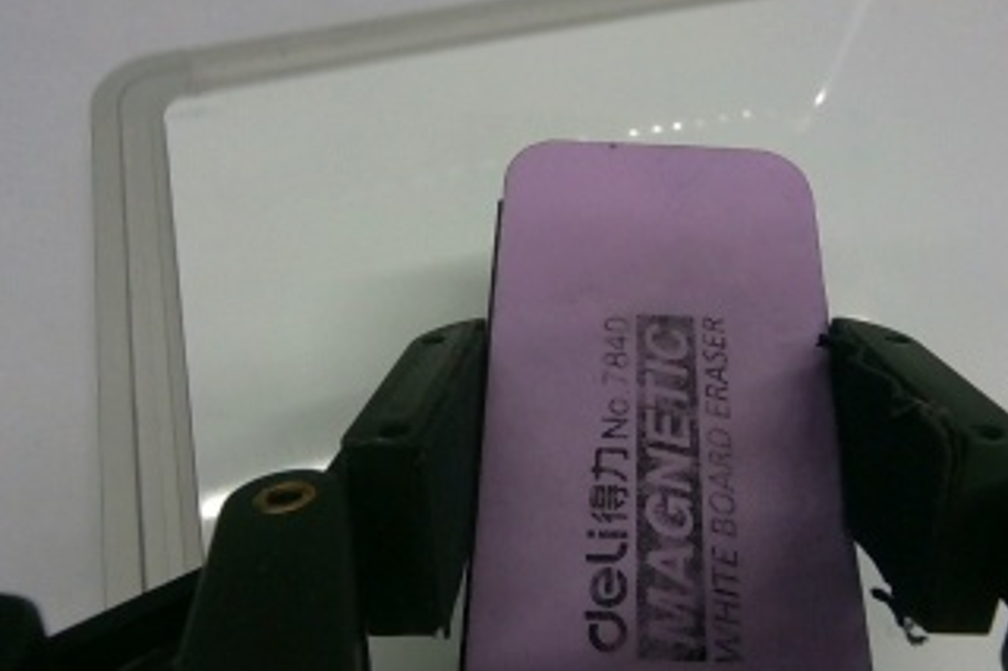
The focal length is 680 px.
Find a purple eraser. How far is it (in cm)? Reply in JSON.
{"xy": [663, 609], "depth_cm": 7.6}
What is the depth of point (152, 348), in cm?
15.1
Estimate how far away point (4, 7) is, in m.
0.210
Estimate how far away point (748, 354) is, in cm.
8.9
